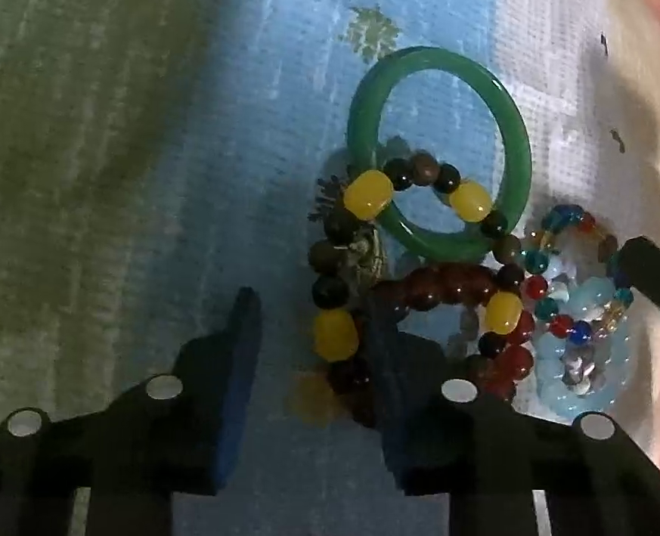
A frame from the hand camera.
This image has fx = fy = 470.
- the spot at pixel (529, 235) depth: 171 mm
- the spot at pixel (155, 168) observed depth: 112 mm
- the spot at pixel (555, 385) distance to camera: 176 mm
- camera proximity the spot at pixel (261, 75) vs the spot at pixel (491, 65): the spot at pixel (261, 75)
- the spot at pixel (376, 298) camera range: 124 mm
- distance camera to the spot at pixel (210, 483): 66 mm
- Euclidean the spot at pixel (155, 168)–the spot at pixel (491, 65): 133 mm
